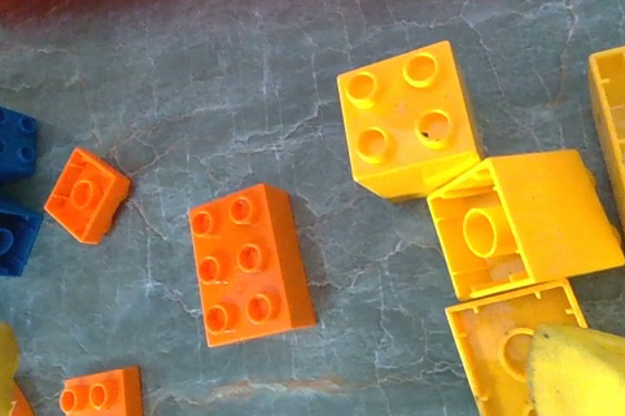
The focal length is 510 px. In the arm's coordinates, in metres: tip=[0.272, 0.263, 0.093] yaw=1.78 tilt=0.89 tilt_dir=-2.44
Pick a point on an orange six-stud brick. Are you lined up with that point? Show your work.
Orange six-stud brick: pixel (249, 263)
Going straight down, the gripper lands at: (396, 334)
Offset right in the picture: about -0.039 m
Offset up in the picture: about 0.022 m
Picture right, in the arm's axes = (cos(yaw), sin(yaw)) = (cos(1.78), sin(1.78)) = (-0.208, 0.978)
Picture up, in the arm's axes = (-sin(yaw), cos(yaw)) = (-0.978, -0.208)
Move = offset right * picture right + offset up * picture up = -0.039 * (-0.208, 0.978) + 0.022 * (-0.978, -0.208) = (-0.013, -0.043) m
Goal = tip + move = (0.272, 0.263) + (-0.013, -0.043) = (0.259, 0.220) m
Length of the move = sqrt((-0.013)^2 + (-0.043)^2) = 0.045 m
Lined up (within 0.02 m)? 0.045 >= 0.02, so no
